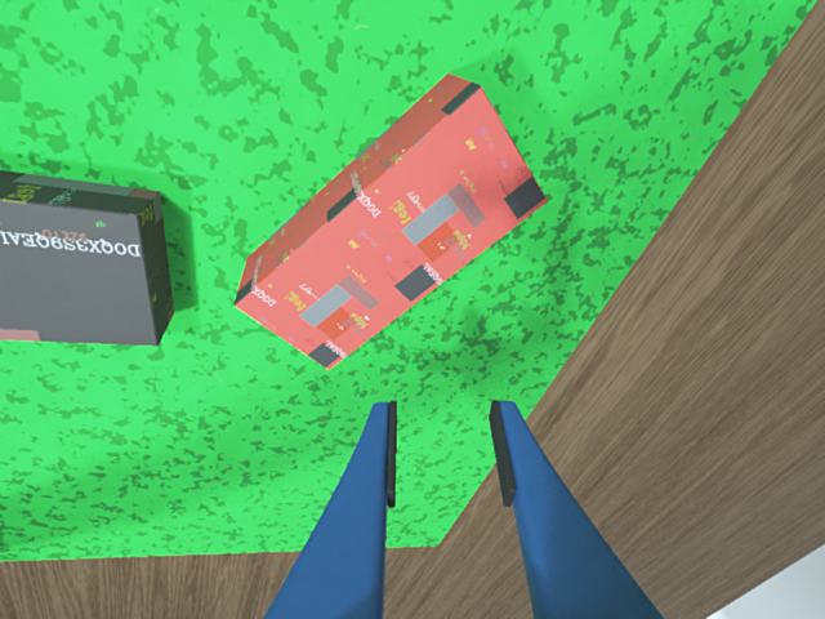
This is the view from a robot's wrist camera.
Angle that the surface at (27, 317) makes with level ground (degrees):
0 degrees
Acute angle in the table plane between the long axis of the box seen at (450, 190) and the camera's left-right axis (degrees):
38 degrees
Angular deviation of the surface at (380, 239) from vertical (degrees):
90 degrees
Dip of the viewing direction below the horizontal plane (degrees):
53 degrees
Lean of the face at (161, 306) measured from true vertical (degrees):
0 degrees
